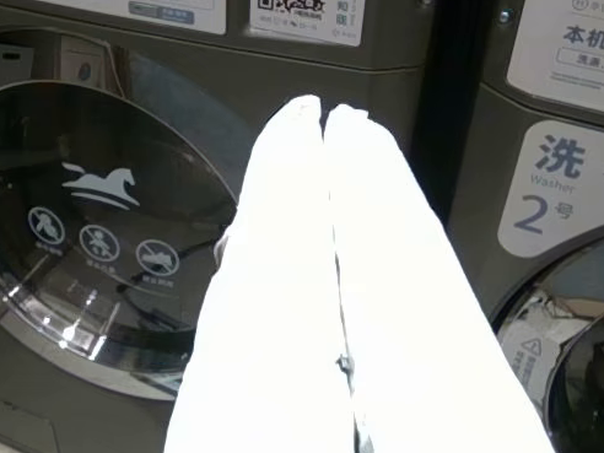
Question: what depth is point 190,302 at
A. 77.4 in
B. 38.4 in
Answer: B

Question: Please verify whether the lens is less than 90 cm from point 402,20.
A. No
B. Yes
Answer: B

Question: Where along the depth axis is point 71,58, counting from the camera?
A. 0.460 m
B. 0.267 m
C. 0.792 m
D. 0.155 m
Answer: C

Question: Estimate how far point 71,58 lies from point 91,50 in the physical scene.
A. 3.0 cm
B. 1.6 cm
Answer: A

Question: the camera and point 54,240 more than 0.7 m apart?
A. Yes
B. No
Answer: A

